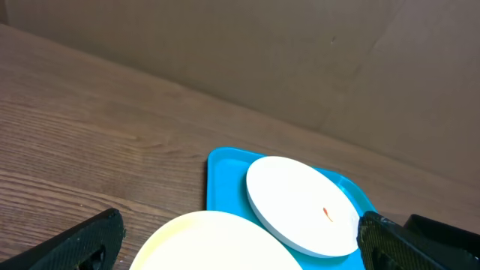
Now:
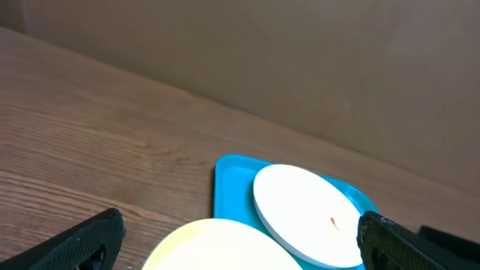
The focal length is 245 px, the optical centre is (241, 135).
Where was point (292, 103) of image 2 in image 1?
[285, 95]
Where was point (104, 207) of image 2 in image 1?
[94, 201]
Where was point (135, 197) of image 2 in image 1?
[125, 191]
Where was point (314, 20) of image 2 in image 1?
[306, 10]
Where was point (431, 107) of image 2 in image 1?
[423, 98]
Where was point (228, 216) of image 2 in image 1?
[220, 208]
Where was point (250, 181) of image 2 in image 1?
[243, 174]
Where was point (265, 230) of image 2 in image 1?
[257, 221]
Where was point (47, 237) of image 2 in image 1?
[36, 233]
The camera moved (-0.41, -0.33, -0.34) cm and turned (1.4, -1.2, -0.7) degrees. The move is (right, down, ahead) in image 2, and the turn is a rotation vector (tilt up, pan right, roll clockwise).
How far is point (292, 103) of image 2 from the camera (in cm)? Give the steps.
Same point in image 1: (285, 95)
Lens distortion: small
Without the rotation = (285, 95) rotated by (-1.4, 1.2, 0.7) degrees = (291, 102)
Shift in x = 291 − 292 = -1 px, too small to triangulate
Depth ≈ 61.8 cm
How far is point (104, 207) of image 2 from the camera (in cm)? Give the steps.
Same point in image 1: (94, 201)
Lens distortion: small
Without the rotation = (94, 201) rotated by (-1.4, 1.2, 0.7) degrees = (99, 205)
Shift in x = 99 − 104 = -5 px, too small to triangulate
Depth ≈ 26.3 cm
